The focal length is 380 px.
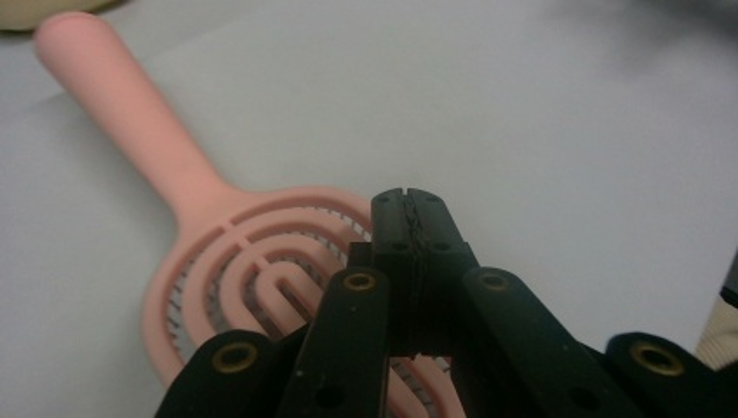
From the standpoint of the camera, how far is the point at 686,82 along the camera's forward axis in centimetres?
22.4

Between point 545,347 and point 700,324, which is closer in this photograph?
point 545,347

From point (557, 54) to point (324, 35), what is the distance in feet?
0.457

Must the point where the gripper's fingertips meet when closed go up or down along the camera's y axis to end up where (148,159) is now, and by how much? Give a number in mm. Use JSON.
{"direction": "up", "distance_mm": 25}

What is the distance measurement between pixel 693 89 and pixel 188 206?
0.916 feet

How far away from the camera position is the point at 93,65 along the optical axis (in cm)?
14.0

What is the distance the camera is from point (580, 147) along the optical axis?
18.9 cm

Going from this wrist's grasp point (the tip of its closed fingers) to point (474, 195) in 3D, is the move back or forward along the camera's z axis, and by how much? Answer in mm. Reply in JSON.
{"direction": "forward", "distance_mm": 55}

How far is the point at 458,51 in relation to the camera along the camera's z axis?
8.57 inches

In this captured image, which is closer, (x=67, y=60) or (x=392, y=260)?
(x=392, y=260)

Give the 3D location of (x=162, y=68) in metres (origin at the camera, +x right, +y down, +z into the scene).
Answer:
(-0.103, -0.071, 0.188)

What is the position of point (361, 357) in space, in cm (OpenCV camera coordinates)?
(-0.1, 2.2, 5.5)

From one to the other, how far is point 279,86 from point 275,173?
0.054 m

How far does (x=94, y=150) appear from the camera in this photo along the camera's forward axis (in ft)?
0.525

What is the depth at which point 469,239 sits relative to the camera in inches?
6.16

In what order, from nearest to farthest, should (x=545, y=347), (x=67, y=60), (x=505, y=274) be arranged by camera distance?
1. (x=545, y=347)
2. (x=505, y=274)
3. (x=67, y=60)

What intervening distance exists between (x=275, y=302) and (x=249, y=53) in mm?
156

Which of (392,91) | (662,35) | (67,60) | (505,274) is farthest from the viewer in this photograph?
(662,35)

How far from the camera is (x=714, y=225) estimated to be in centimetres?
17.3

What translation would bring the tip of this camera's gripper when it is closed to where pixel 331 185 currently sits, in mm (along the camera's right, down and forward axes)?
(-26, -18, 50)

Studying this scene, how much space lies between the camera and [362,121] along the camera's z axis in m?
0.183

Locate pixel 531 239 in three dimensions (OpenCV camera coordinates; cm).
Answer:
(6.9, 1.3, 16.0)

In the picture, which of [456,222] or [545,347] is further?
[456,222]

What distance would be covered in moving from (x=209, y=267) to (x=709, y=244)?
0.205 m

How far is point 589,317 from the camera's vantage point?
14.5 centimetres

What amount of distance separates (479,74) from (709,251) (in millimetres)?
136

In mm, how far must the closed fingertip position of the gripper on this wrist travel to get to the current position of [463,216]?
58
